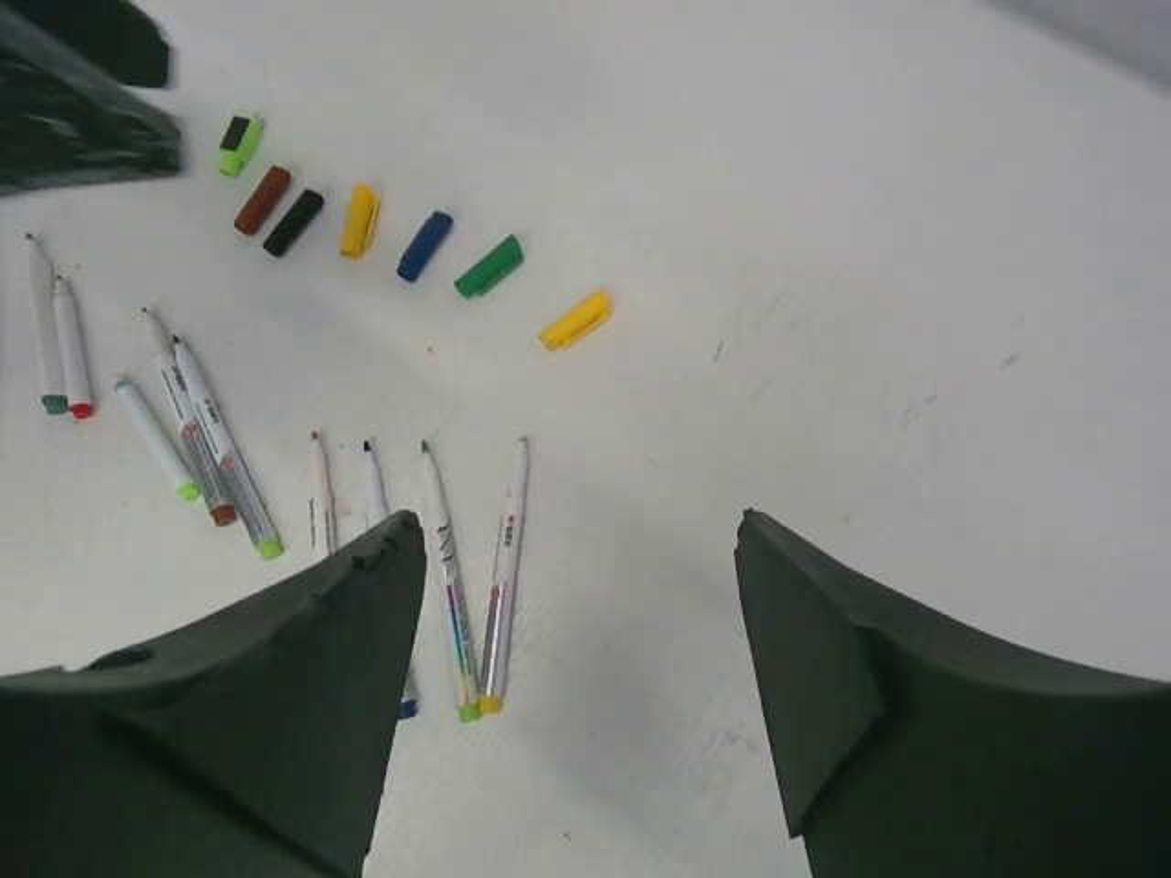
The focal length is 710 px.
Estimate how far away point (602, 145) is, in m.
0.409
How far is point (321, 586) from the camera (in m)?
0.101
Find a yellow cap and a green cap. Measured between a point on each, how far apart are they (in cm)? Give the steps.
Yellow cap: pixel (595, 310), depth ≈ 37.4 cm
Green cap: pixel (269, 547), depth ≈ 34.3 cm
Difference in the image plane ≈ 19.9 cm
Depth difference = 37.4 - 34.3 = 3.1 cm
Total distance = √(difference in the image plane² + depth difference²) = √(19.9² + 3.1²) = 20.1 cm
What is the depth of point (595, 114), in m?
0.415
